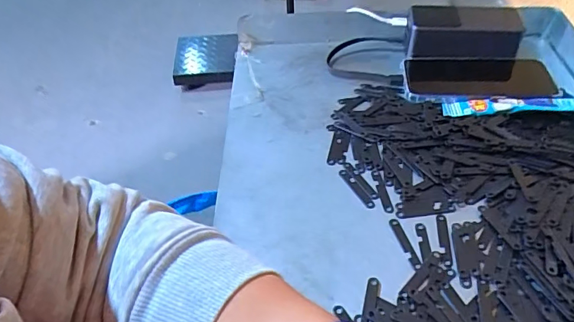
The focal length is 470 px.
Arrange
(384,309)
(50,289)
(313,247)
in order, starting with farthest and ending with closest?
(313,247), (384,309), (50,289)

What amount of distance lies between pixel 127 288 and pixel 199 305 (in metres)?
0.049

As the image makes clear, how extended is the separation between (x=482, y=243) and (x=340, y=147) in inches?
6.35

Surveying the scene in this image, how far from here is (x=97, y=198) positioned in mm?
309

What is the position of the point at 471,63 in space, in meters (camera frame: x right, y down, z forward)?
(0.220, -0.116, 0.562)

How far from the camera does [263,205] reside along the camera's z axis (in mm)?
420

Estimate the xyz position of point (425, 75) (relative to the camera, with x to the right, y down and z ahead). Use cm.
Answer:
(17.0, -10.5, 57.7)

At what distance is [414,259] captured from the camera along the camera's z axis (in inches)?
14.56

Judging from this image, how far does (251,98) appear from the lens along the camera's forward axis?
536 millimetres

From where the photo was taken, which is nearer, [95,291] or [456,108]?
[95,291]

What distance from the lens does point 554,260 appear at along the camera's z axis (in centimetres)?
35.4

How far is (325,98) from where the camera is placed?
0.521 metres

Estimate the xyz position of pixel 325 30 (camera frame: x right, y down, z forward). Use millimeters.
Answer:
(50, -170, 614)

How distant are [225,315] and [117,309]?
0.237 feet

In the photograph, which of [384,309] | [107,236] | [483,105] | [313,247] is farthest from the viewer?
[483,105]

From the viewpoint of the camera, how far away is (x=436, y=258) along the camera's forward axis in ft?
1.212

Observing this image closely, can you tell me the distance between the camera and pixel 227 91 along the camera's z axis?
176.7 cm

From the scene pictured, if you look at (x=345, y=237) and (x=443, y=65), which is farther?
(x=443, y=65)

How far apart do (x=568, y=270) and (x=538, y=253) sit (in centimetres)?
2.2

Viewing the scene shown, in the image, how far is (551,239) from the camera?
366 mm

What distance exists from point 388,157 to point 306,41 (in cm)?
23.0

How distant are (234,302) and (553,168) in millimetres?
317

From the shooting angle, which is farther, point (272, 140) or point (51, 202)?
point (272, 140)
